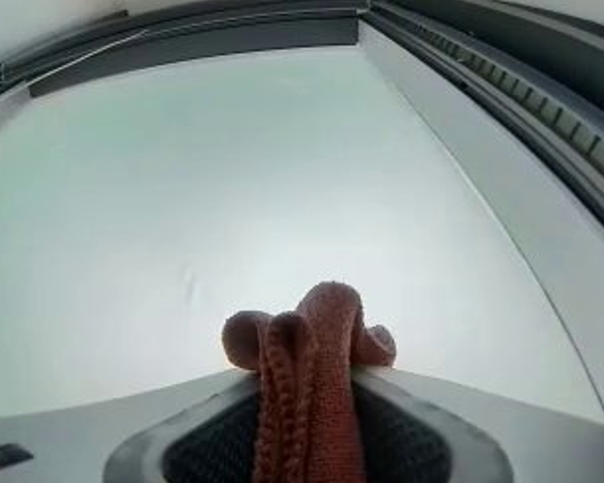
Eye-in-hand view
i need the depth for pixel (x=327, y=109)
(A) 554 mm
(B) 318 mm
(B)
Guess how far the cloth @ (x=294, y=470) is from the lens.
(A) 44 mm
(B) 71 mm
(B)
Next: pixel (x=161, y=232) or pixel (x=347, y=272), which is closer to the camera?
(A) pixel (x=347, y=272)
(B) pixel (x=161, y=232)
(A)
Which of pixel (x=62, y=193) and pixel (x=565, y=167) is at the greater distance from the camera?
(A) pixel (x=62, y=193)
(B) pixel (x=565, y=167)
(A)
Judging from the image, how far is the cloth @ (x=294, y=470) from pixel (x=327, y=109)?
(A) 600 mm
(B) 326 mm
(B)
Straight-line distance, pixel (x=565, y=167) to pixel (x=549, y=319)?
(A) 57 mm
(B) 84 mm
(B)
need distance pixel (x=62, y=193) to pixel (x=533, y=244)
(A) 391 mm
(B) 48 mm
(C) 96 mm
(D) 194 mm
(A)
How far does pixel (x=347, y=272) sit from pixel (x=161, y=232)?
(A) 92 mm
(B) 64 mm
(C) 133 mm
(C)
